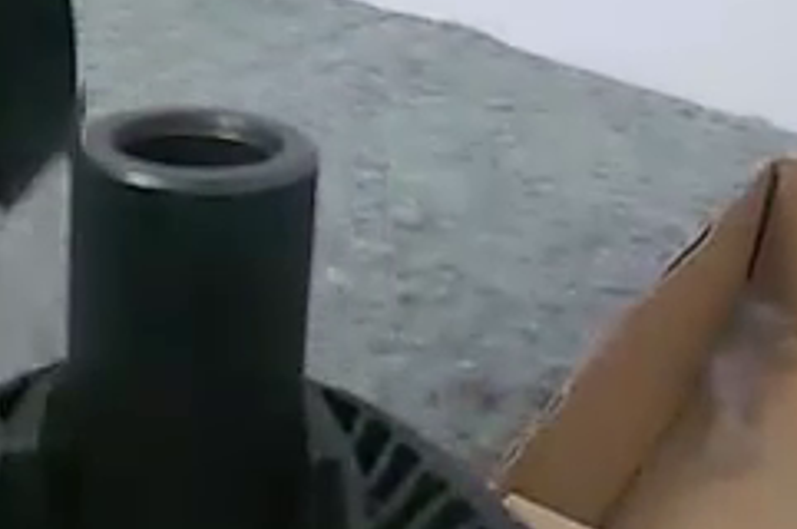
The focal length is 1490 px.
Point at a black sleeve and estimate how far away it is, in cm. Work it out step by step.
Pixel: (186, 302)
Endpoints: (69, 356), (303, 367)
Apparent size = √((303 - 69)² + (367 - 356)²) = 234 px
Physical size ≈ 1.8 cm
Depth = focal length · physical size / apparent size = 1490 · 1.8 / 234 = 11.5 cm
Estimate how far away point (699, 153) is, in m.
0.436
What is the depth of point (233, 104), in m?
0.439
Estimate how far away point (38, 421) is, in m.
0.114
